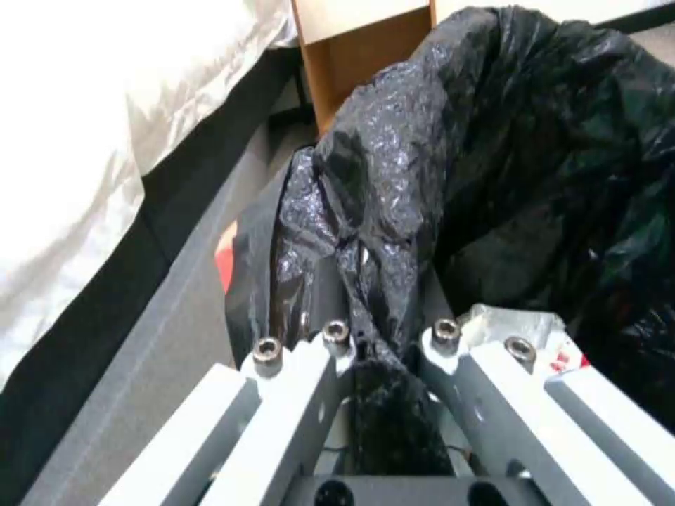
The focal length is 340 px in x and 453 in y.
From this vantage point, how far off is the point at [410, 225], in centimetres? 10.0 centimetres
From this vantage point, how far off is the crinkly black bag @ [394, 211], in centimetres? 10.2 centimetres
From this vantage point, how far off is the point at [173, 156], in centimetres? 57.3 centimetres
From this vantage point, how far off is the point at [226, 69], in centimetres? 68.4 centimetres
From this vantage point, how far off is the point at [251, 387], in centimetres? 8.3 centimetres
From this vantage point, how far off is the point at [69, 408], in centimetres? 37.4 centimetres
